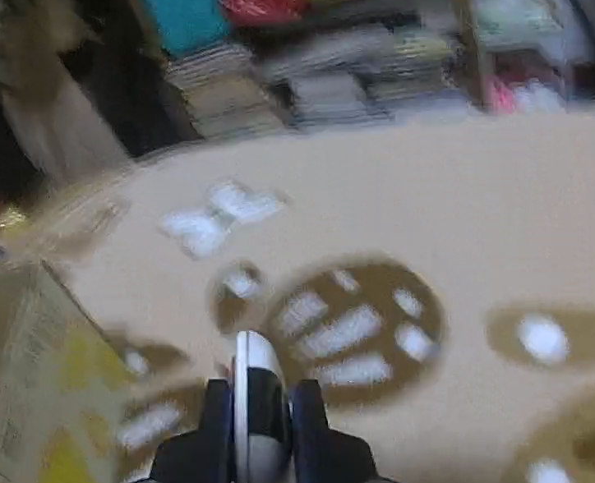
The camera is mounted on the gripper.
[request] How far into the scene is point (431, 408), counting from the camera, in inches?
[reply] 9.8 in
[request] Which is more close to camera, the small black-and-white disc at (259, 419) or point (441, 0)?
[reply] the small black-and-white disc at (259, 419)
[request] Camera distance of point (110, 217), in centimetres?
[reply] 50.2 cm
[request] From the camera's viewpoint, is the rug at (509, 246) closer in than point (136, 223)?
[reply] yep
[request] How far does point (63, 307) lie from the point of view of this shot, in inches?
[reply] 10.0 in
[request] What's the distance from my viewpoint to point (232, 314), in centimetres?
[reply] 33.3 cm
